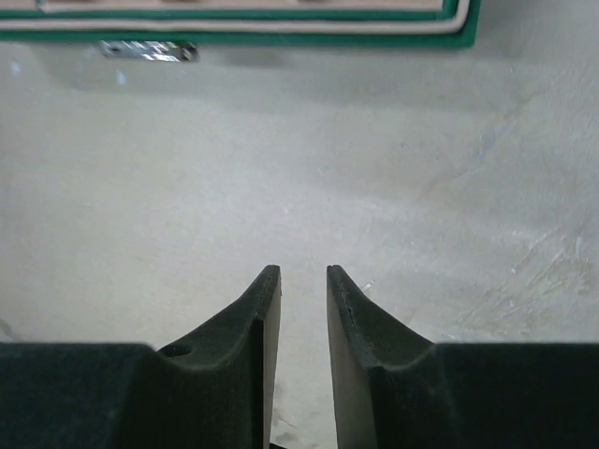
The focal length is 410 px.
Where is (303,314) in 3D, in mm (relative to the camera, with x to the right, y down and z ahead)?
(3, 53, 238)

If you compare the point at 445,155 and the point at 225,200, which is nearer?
the point at 445,155

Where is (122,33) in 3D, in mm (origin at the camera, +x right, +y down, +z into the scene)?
(-63, -68, 146)

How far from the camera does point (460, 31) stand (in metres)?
0.115

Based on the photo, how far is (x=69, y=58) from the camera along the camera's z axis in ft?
0.732

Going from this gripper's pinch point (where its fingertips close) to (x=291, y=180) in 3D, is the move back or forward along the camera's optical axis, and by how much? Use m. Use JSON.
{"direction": "forward", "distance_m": 0.060}

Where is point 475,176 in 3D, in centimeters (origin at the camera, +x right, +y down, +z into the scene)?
(8.0, -2.2, 18.3)

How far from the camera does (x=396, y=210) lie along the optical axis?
7.86 inches

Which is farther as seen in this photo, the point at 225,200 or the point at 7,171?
the point at 7,171

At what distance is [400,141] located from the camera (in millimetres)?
187

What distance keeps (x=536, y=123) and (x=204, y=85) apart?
0.507ft

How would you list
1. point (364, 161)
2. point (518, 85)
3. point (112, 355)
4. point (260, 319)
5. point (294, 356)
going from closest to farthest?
point (112, 355)
point (260, 319)
point (518, 85)
point (364, 161)
point (294, 356)

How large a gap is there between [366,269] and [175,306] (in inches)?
5.10

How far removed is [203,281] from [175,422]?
21.0 centimetres

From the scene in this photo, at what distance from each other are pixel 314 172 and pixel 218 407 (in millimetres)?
161

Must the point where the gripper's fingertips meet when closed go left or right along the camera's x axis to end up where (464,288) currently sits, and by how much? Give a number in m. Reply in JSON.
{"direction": "right", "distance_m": 0.082}

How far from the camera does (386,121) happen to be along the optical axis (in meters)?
0.186

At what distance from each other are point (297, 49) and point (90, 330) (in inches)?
9.71

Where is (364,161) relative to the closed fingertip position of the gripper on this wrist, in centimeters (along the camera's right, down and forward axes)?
(3.0, -4.8, 4.6)

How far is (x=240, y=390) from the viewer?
67 mm

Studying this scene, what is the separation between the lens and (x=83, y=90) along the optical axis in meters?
0.228

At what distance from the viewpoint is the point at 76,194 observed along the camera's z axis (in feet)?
0.840

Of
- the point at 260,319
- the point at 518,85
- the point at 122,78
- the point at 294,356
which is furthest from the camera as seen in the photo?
the point at 294,356

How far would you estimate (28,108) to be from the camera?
24.4 centimetres

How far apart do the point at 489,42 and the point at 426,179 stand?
0.061m

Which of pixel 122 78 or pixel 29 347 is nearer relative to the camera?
pixel 29 347

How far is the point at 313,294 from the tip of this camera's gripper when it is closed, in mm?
84
